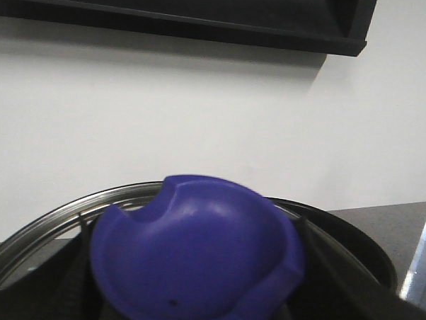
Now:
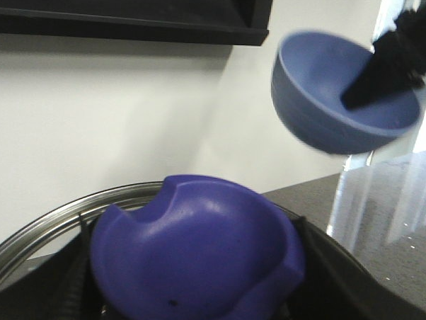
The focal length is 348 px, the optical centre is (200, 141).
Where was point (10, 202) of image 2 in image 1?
[113, 179]
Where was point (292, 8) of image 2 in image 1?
[394, 21]
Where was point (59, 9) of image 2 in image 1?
[176, 13]
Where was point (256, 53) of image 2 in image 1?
[350, 64]
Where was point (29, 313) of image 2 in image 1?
on the gripper
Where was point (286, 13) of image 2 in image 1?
[386, 26]
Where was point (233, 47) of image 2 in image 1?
[328, 56]
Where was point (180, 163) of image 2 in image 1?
[262, 166]
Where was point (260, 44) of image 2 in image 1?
[356, 55]
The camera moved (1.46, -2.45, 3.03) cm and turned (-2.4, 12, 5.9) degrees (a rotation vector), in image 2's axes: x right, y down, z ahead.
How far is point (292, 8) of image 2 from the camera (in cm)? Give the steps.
In image 1: (394, 21)
Lens distortion: small
Without the rotation = (394, 21) rotated by (2.4, -12, -5.9) degrees = (297, 1)
Disparity in y = 1 - 8 = -7 px, too small to triangulate
Depth by eye ≈ 60.3 cm
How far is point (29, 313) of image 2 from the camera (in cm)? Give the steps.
In image 1: it moves with the camera, so can't triangulate
Depth by eye ≈ 6.8 cm
